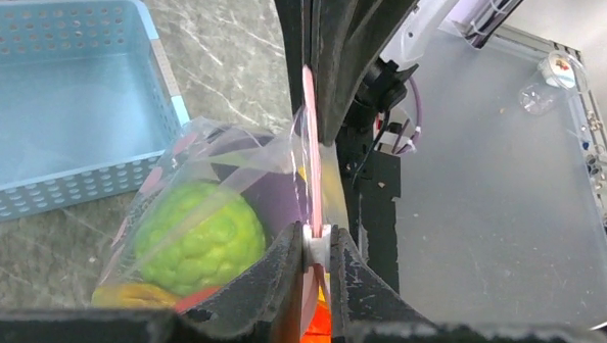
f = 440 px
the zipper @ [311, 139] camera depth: 5.6 inches
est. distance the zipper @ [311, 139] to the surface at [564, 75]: 34.2 inches
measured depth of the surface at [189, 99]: 22.9 inches
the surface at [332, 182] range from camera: 6.2 inches
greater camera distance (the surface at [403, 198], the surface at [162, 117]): The surface at [403, 198]
